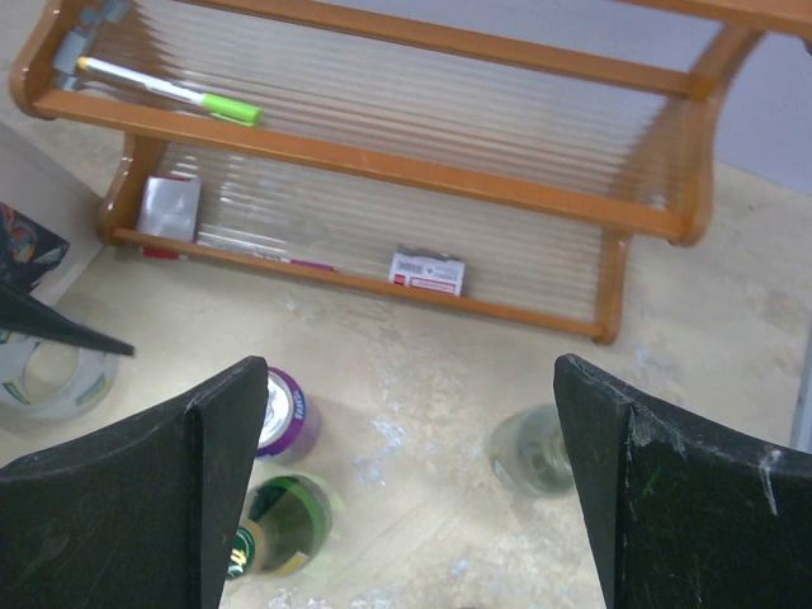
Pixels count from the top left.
The left/right gap between the gripper fingers and the wooden rack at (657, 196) measures 0.197 m to the right.
To bring the tool in line with the purple can, nudge it left.
Measured at the fingertips, my distance to the green cap at (226, 108) is 0.291 m.
